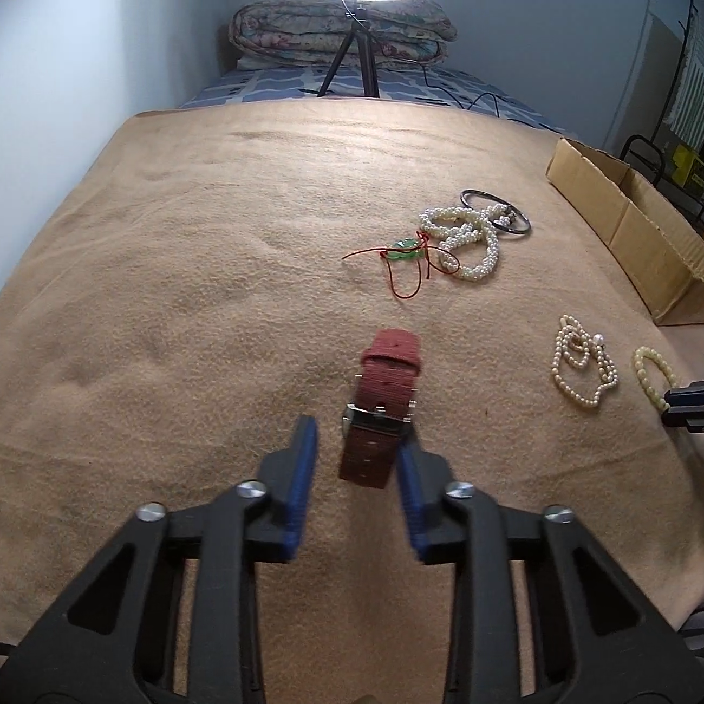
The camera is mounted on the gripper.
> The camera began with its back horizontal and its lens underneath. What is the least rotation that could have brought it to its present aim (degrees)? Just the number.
33
